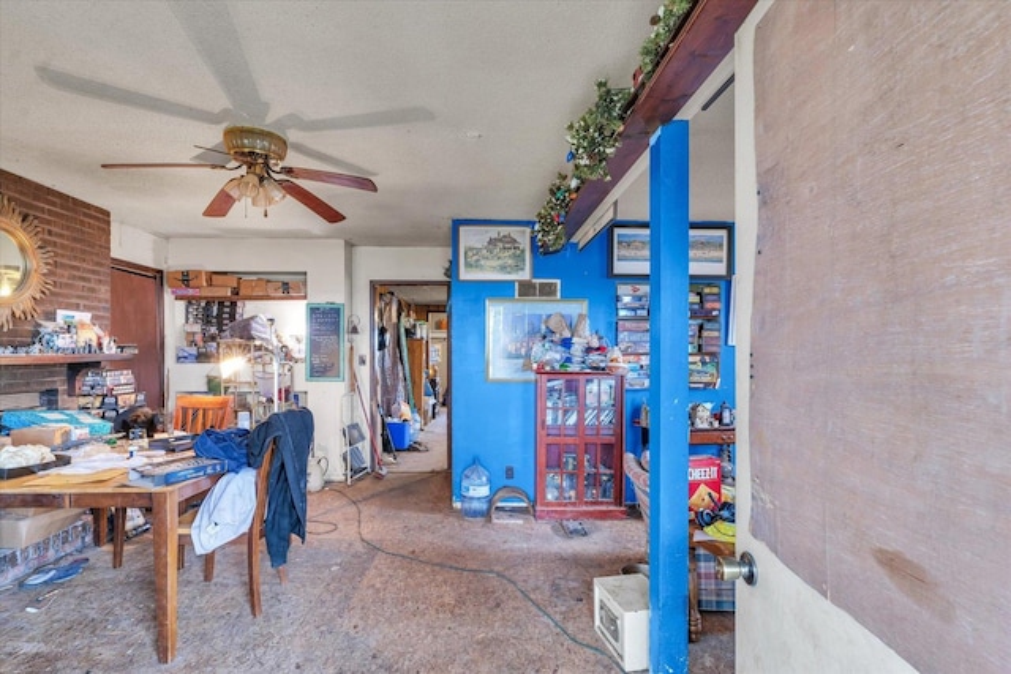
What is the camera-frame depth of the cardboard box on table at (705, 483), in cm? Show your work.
Edges: (704, 455), (706, 509)
Real size parallel to the image plane ≈ 32.6 cm
Size in the image = √((706 − 704)² + (509 − 455)²) = 54 px
Focal length ≈ 470 px
Depth = focal length × real size ÷ size in the image = 470 × 32.6 ÷ 54 = 283.7 cm
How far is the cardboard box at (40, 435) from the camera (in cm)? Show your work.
Edges: (9, 438), (71, 435)
Real size parallel to the image plane ≈ 34.8 cm
Size in the image = √((71 − 9)² + (438 − 435)²) = 62 px
Depth = focal length × real size ÷ size in the image = 470 × 34.8 ÷ 62 = 263.8 cm
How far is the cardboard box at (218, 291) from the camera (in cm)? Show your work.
Edges: (200, 291), (232, 292)
Real size parallel to the image plane ≈ 33.5 cm
Size in the image = √((232 − 200)² + (292 − 291)²) = 32 px
Depth = focal length × real size ÷ size in the image = 470 × 33.5 ÷ 32 = 492.0 cm
